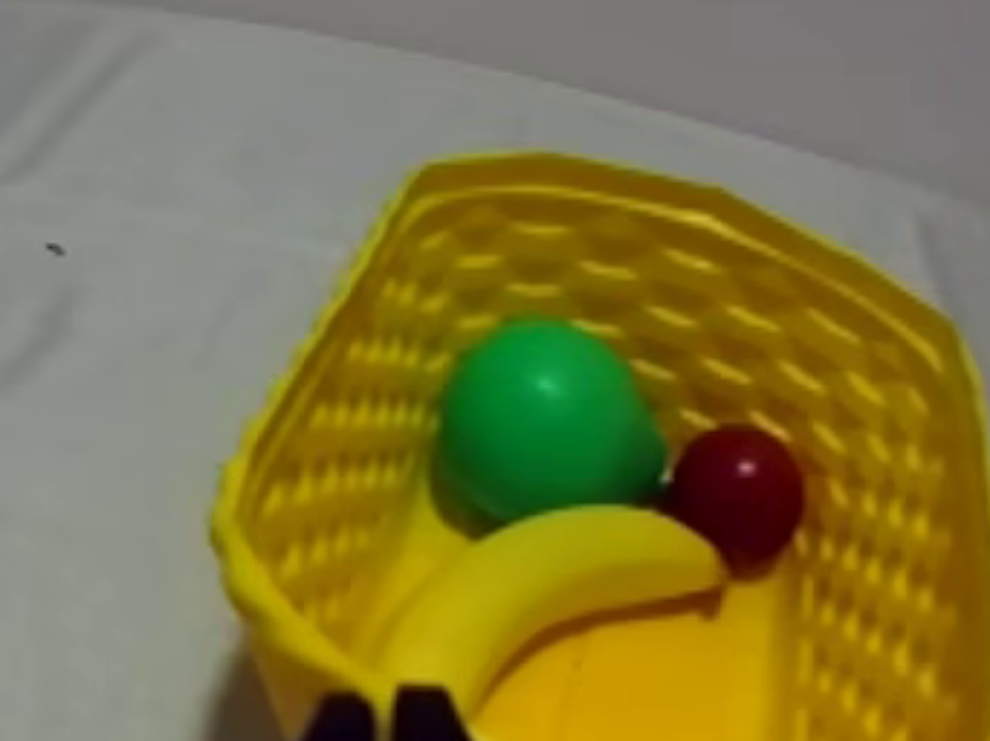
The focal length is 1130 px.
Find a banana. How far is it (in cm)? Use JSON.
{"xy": [594, 557], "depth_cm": 33.3}
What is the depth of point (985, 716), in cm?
22.8
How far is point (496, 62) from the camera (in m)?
0.635
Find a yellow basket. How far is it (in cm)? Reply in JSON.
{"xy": [765, 331], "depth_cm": 36.6}
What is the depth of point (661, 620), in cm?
35.5
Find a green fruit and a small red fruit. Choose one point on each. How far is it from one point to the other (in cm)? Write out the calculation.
Green fruit: at (548, 438), depth ~ 33.9 cm
Small red fruit: at (730, 499), depth ~ 35.4 cm
Offset in the image plane ~ 6.4 cm
Depth offset = 35.4 - 33.9 = 1.5 cm
Straight-line distance = sqrt(offset in the image plane**2 + depth offset**2) = sqrt(6.4**2 + 1.5**2) = 6.6 cm
